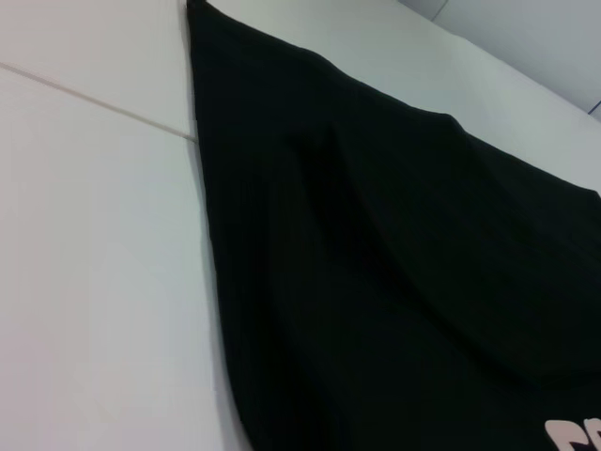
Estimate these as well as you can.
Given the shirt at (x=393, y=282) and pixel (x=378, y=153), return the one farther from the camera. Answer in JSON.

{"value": "pixel (x=378, y=153)"}

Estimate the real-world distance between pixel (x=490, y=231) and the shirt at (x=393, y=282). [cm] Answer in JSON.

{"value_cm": 15.6}

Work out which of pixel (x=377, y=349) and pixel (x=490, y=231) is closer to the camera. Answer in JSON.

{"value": "pixel (x=377, y=349)"}

